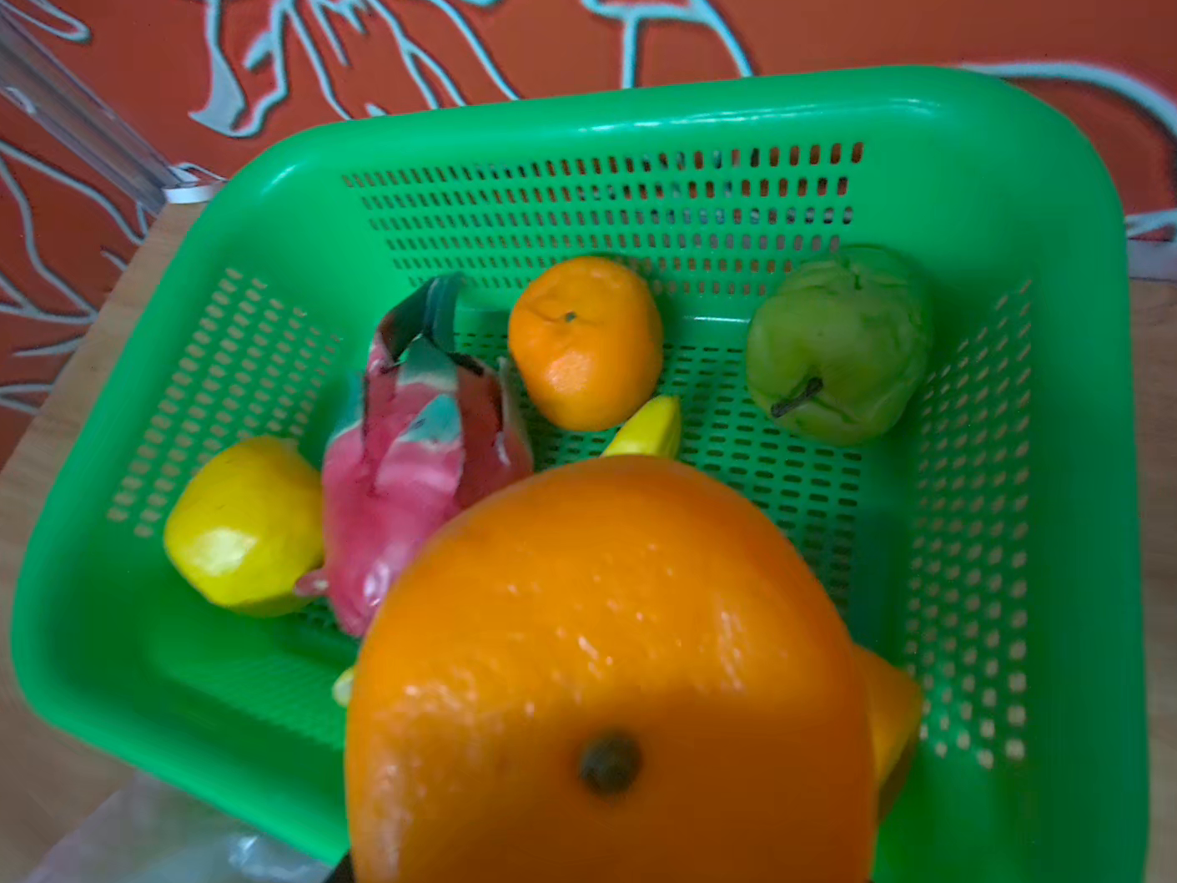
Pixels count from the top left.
Q1. how far away is the smooth yellow-green fruit at (243, 535) from the green basket at (961, 531)
A1. approximately 27.3cm

Q2. How far apart, point to point, are the green fruit at (839, 336) and the big orange at (611, 754)?
A2. approximately 17.6cm

Q3. farther from camera: the smooth yellow-green fruit at (243, 535) or the big orange at (611, 754)?
A3. the smooth yellow-green fruit

Q4. In this image, is the green fruit at (839, 336) narrower than 14cm?
A4. yes

